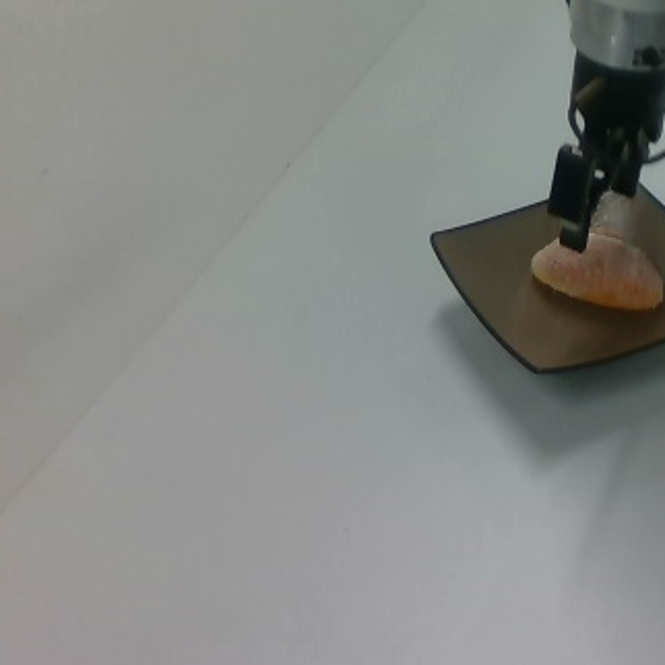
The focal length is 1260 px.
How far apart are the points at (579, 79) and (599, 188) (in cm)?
8.7
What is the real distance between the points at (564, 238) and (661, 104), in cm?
13.2
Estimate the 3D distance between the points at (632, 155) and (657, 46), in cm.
17.0
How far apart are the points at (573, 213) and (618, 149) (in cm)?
6.2
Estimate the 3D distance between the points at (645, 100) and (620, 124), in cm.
2.7
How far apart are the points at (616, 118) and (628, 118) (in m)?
0.009
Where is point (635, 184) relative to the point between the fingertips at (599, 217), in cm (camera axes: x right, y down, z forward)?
3.1, -2.8, 1.8
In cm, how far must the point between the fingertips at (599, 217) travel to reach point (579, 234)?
5.7
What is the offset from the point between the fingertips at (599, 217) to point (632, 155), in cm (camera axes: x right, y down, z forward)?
2.8, -5.1, 0.5
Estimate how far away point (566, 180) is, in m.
0.939
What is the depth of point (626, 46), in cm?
88.5
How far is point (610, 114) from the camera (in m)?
0.930
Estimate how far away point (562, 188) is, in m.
0.944
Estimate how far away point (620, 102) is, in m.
0.922
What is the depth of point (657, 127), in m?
1.036
